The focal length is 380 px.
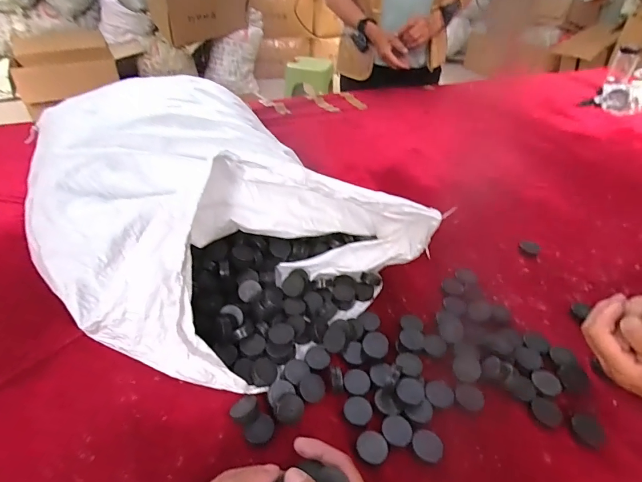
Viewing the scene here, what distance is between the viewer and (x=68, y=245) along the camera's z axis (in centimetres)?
47.3

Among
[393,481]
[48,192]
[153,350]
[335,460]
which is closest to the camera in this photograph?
[335,460]

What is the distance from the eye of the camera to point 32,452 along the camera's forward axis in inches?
15.93

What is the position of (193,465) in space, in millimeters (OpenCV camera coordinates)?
(-133, 233, 398)

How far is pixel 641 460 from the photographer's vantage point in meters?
0.42

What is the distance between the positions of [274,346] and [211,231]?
0.18 metres

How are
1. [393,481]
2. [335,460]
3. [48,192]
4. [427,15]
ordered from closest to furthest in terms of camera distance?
[335,460] < [393,481] < [48,192] < [427,15]

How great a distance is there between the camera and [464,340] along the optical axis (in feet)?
1.71

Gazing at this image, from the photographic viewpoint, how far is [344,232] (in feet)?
1.96

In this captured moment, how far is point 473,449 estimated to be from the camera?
0.42 m

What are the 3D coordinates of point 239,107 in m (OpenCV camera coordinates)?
(-0.167, -0.275, 0.781)

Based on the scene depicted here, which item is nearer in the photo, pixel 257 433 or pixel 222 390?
pixel 257 433

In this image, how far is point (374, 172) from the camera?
87.9 cm

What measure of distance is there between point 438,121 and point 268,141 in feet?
2.27

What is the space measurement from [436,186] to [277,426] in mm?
639

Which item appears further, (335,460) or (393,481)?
(393,481)

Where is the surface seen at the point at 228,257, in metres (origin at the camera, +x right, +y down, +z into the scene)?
(-0.132, 0.023, 0.541)

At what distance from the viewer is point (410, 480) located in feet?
1.29

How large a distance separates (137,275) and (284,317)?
193 mm

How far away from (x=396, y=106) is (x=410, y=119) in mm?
166

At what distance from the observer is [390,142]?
100.2cm

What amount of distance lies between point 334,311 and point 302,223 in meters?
0.13

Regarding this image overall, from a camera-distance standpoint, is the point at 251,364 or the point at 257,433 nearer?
the point at 257,433
